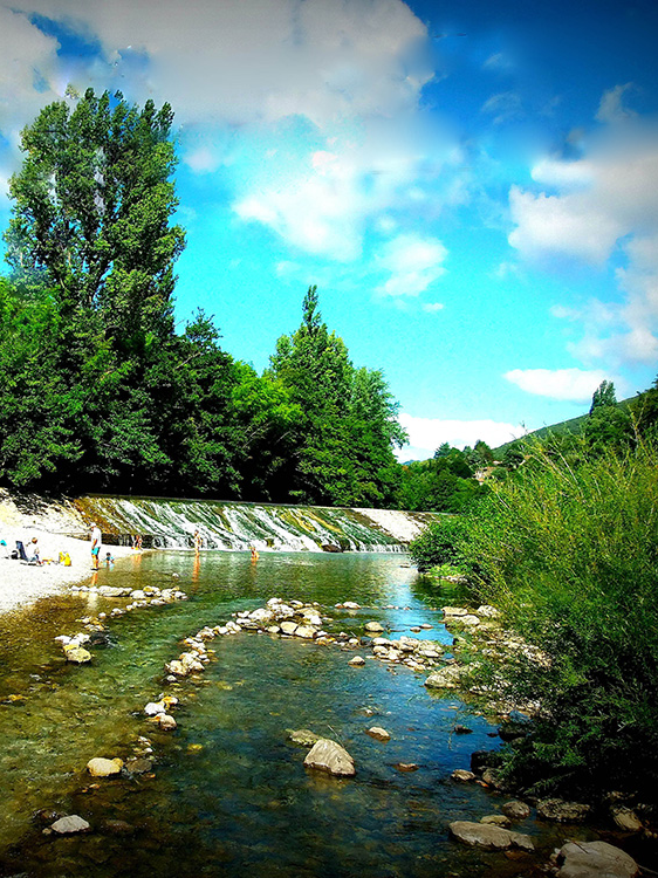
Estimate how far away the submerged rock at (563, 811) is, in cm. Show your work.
Edge pixels: (537, 804), (587, 814)
Actual span ≈ 40.5 cm
Span in pixels = √((587 − 537)² + (814 − 804)²) = 51 px
Focal length ≈ 880 px
Depth = focal length × actual span ÷ span in pixels = 880 × 40.5 ÷ 51 = 698.8 cm
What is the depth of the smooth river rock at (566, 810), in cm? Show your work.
Edge pixels: (536, 805), (586, 816)
Actual span ≈ 40.0 cm
Span in pixels = √((586 − 536)² + (816 − 805)²) = 51 px
Depth = focal length × actual span ÷ span in pixels = 880 × 40.0 ÷ 51 = 690.2 cm
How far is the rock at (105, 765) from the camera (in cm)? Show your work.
Edge pixels: (86, 767), (122, 767)
Actual span ≈ 31.9 cm
Span in pixels = 122 − 86 = 36 px
Depth = focal length × actual span ÷ span in pixels = 880 × 31.9 ÷ 36 = 779.8 cm
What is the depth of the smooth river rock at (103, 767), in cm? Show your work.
Edge pixels: (86, 766), (122, 768)
Actual span ≈ 31.5 cm
Span in pixels = √((122 − 86)² + (768 − 766)²) = 36 px
Depth = focal length × actual span ÷ span in pixels = 880 × 31.5 ÷ 36 = 770.0 cm
